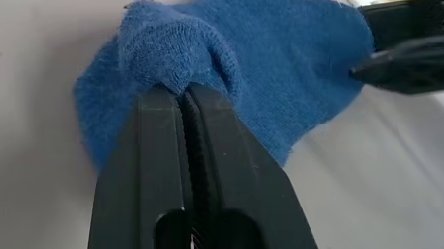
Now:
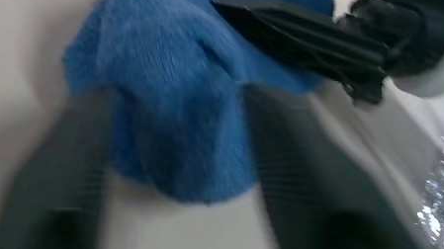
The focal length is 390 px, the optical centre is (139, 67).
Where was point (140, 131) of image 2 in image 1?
moved
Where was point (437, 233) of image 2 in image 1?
out of view
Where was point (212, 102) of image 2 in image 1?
moved
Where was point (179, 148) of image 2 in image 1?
moved
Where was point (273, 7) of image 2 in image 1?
moved
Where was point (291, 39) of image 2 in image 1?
moved
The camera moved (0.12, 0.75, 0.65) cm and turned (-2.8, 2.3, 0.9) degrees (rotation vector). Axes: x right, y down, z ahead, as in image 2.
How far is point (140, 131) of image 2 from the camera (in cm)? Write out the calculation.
Match in image 1: it moved, so can't triangulate
Estimated depth ≈ 11.0 cm
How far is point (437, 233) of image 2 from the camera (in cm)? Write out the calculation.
Match in image 1: out of view, so can't triangulate
Estimated depth ≈ 19.1 cm
